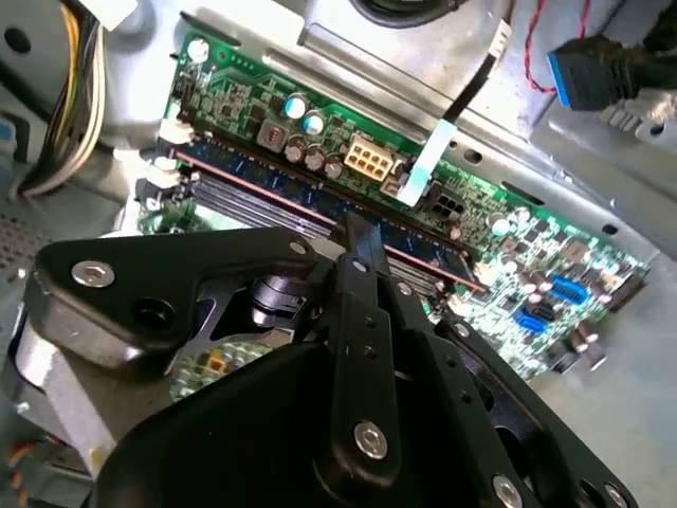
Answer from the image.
Between point column 205, row 420 and point column 475, row 150, how much farther out is the latter? In centimeters, please. Leave out the unit.

13.3

Which one is farther, camera-wise: point column 17, row 286 or point column 381, row 66?

point column 381, row 66

Of the two, point column 586, row 31 and point column 607, row 119, which is closest to the camera?

point column 607, row 119

Report the point-to-point distance between point column 475, row 150 and point column 650, row 447. In centimeters, please. Leave out the unit.

15.4

Please tell me the depth of point column 650, row 447 as seen from the camera. In centimeters, please. Leave out the unit.

18.4

What's the 3D distance point column 17, row 286 to point column 381, row 66? In centimeters, please. Leave out the unit.

16.3

